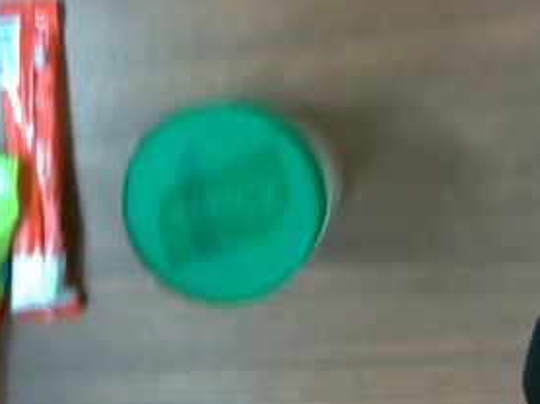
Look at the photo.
The breadth of the green lid is about 6.5 centimetres.
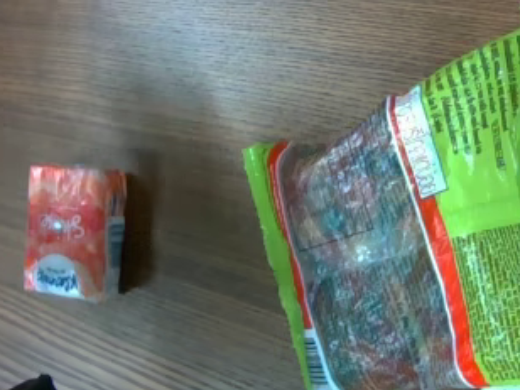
The breadth of the red-orange packet at x=75, y=193 is about 5.2 centimetres.
